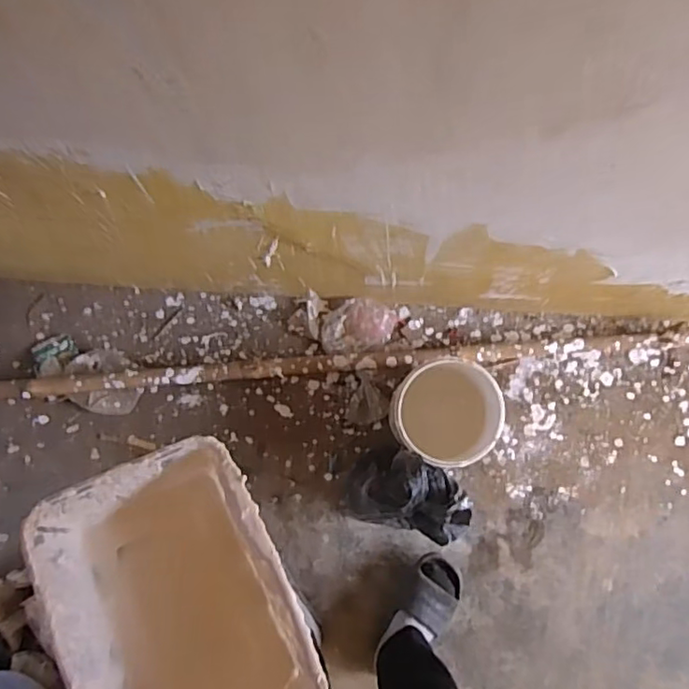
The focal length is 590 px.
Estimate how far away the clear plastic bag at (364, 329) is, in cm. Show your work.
Endpoints: (320, 328), (399, 321)
Physical size: about 15.6 cm
Size in the image = sqrt((399 - 320)^2 + (328 - 321)^2) = 79 px
Distance = focal length * physical size / size in the image = 590 * 15.6 / 79 = 116.5 cm
